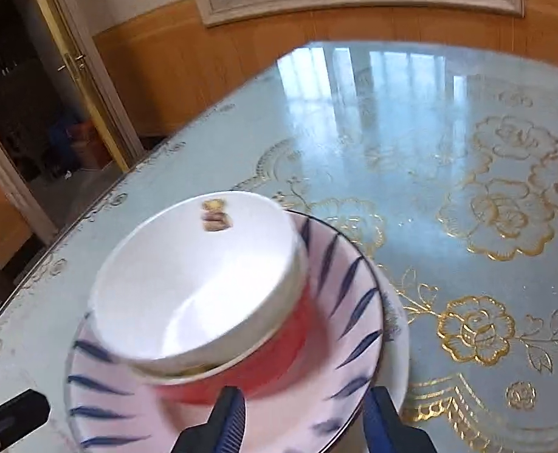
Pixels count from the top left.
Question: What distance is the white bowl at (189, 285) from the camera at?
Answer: 21.6 centimeters.

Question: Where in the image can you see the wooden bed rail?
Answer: I can't see the wooden bed rail here.

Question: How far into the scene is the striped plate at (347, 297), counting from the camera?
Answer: 18.7 centimeters.

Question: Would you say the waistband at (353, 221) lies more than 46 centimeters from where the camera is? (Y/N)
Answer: I don't see the waistband anywhere in the frame.

